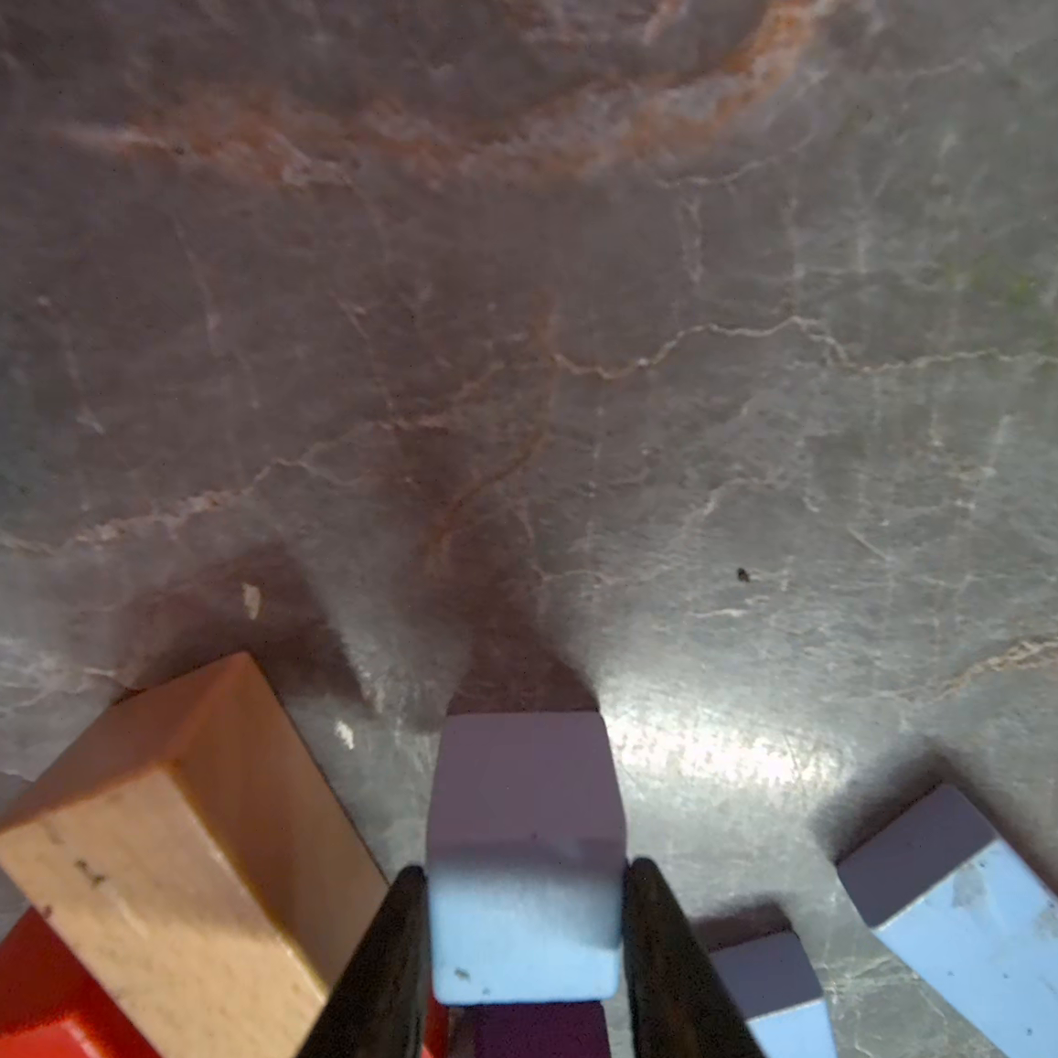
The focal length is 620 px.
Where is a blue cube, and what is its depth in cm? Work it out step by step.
Location: (518, 934)
Opposite edges: (424, 862), (627, 855)
Apparent size = √((627 − 424)² + (862 − 855)²) = 203 px
Real size ≈ 2.9 cm
Depth = focal length × real size / apparent size = 620 × 2.9 / 203 = 8.9 cm
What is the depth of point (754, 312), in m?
0.10
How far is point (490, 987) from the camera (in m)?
0.09
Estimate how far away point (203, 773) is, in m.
0.09
